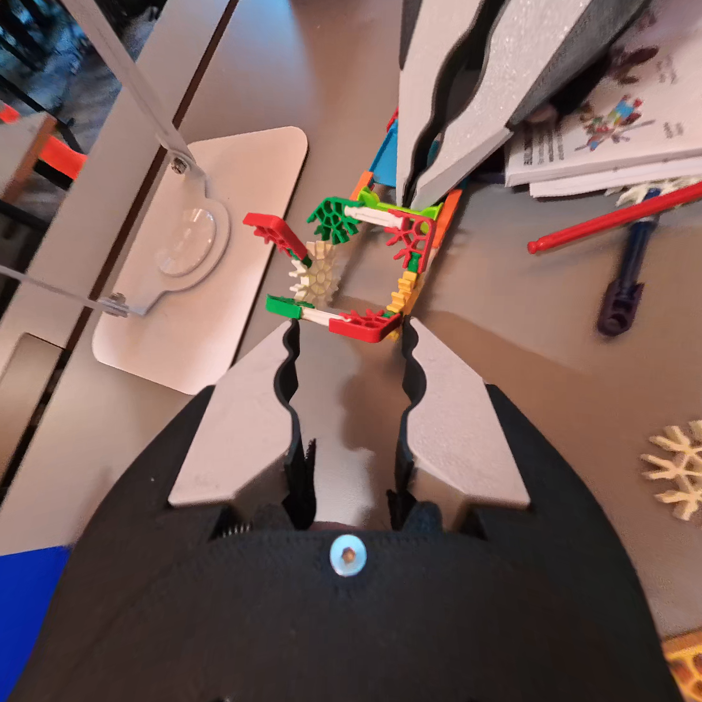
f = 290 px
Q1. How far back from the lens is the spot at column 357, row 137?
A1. approx. 21.5 cm

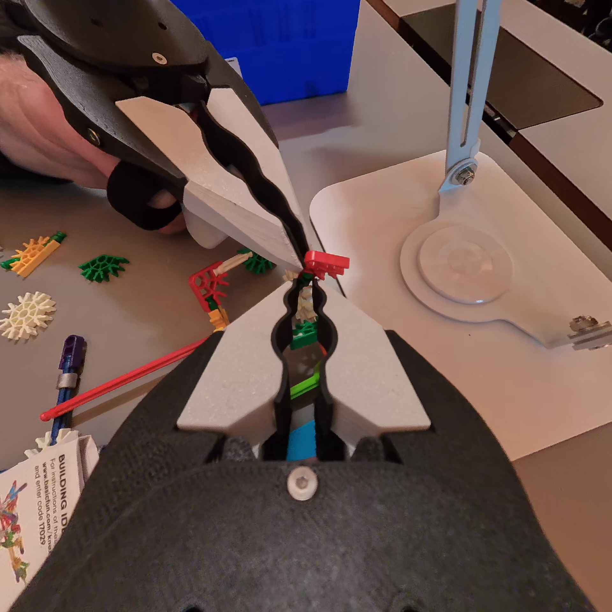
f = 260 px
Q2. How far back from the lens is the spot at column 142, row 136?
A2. approx. 10.4 cm

